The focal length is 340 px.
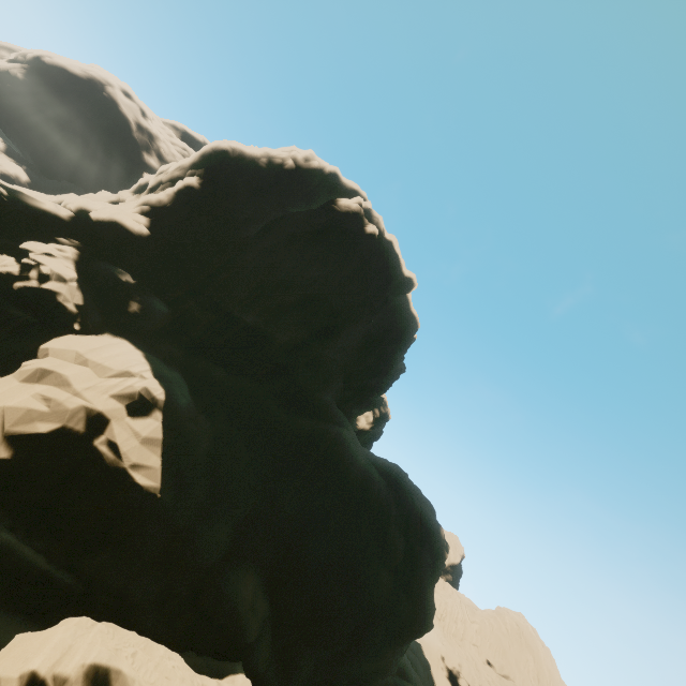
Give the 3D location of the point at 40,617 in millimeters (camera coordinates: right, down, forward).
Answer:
(-14373, 13050, 16281)

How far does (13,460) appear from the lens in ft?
48.2

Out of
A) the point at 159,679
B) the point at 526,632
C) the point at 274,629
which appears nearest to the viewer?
the point at 159,679

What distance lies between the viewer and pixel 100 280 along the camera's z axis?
2216 cm

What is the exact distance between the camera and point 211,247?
28.7 meters

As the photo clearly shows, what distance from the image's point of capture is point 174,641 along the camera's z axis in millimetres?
18578

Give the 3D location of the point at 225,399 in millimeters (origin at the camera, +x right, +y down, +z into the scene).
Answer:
(-9084, 4355, 26547)

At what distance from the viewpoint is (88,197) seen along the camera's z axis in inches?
1176

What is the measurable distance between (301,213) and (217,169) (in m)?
7.53

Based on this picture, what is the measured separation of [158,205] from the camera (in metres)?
26.7

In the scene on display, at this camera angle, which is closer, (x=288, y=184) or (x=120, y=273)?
(x=120, y=273)

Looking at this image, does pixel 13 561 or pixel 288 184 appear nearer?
pixel 13 561

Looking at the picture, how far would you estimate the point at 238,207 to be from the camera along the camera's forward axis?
29156mm

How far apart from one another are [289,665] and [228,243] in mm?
30418

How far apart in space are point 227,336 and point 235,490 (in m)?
12.8

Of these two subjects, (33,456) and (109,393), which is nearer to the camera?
(33,456)

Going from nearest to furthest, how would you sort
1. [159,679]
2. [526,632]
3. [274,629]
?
[159,679]
[274,629]
[526,632]

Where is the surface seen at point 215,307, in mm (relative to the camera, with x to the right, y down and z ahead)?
(-11439, -3234, 30891)

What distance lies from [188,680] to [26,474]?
10995mm

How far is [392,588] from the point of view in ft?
89.2

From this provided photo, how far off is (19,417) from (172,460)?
7.16 meters

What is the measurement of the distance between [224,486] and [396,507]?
17.4m

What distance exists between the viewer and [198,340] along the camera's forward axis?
94.4 ft
